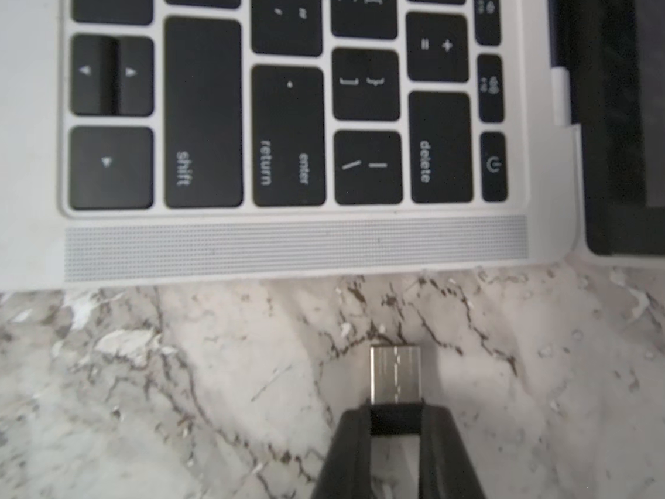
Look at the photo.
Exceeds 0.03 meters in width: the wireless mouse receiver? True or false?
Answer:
false
